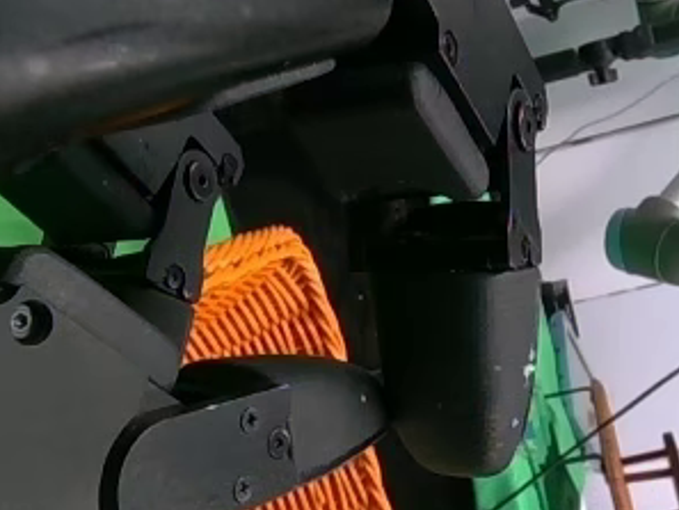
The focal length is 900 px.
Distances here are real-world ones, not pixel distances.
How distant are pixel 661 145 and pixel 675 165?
0.172 feet

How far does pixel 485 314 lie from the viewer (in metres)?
0.133

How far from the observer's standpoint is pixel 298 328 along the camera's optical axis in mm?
445

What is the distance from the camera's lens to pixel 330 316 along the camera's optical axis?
0.447 m

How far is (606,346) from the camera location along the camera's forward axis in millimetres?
1984

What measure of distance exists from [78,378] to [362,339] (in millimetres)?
769

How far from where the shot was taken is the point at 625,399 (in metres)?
1.994

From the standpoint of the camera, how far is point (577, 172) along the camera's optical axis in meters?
1.857

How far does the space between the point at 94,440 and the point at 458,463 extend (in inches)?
2.59

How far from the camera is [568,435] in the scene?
4.120 feet

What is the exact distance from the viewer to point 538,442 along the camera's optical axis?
102.3 cm

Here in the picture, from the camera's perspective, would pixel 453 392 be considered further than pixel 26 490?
Yes

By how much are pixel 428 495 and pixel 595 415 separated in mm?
404

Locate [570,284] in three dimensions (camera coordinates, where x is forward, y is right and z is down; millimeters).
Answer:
(1950, 510, 66)

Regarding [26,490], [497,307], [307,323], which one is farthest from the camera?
[307,323]

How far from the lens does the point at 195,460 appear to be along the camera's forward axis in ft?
0.342

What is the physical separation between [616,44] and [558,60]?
4.9 cm

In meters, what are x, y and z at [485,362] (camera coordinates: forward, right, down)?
(0.134, 0.022, 0.016)

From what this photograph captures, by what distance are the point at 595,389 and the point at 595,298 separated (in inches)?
31.19

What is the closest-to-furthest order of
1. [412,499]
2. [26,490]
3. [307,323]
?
[26,490], [307,323], [412,499]

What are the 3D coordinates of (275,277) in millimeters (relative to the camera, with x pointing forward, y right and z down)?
(432, -30, 11)

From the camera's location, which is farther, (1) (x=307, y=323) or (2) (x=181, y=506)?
(1) (x=307, y=323)

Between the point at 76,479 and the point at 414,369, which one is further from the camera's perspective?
the point at 414,369
